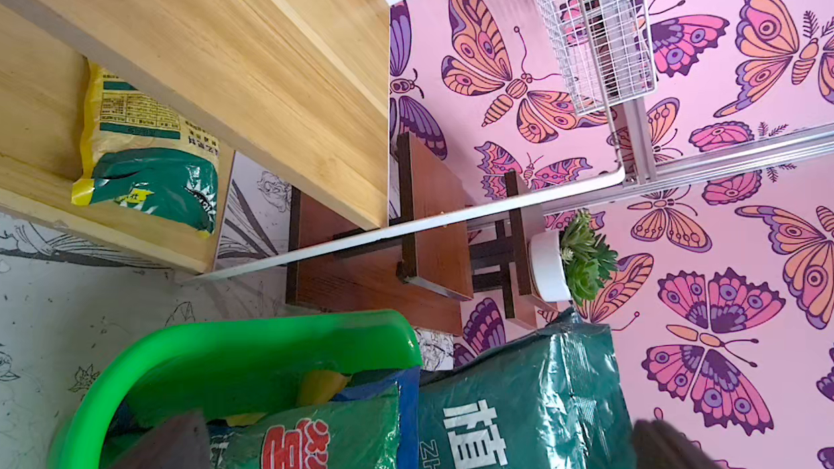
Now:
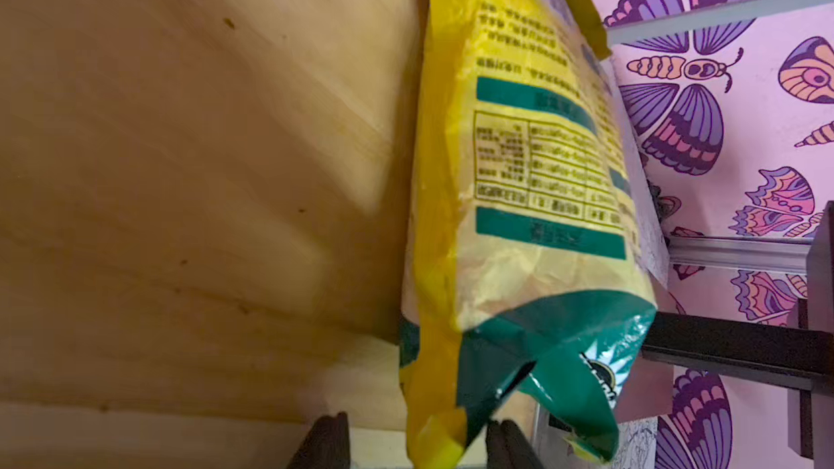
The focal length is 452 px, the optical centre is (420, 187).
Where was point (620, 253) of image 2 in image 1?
[178, 130]
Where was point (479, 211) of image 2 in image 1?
[105, 115]
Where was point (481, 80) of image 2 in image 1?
[109, 75]
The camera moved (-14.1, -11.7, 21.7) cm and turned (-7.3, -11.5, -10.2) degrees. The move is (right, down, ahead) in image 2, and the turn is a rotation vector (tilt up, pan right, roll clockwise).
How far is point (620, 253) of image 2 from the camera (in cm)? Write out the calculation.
In image 1: (178, 130)
Lens distortion: small
Corrected for the turn = (178, 130) rotated by (7.3, 11.5, 10.2) degrees = (297, 45)
Parallax in x = 297 - 620 = -323 px
Pixels from centre = 297 - 420 = -123 px
Depth = (focal length · move right - pixels from centre · move ahead) / parallax = (452 · (-14.1) - (-123) · 21.7) / (-323) = (-6373.2 - (-2669.1)) / (-323) = -3704.1 / (-323) = 11.5 cm
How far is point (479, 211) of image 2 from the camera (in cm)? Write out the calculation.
In image 1: (105, 115)
Lens distortion: small
Corrected for the turn = (105, 115) rotated by (7.3, 11.5, 10.2) degrees = (237, 22)
Parallax in x = 237 - 479 = -242 px
Pixels from centre = 237 - 420 = -183 px
Depth = (focal length · move right - pixels from centre · move ahead) / parallax = (452 · (-14.1) - (-183) · 21.7) / (-242) = (-6373.2 - (-3971.1)) / (-242) = -2402.1 / (-242) = 9.9 cm
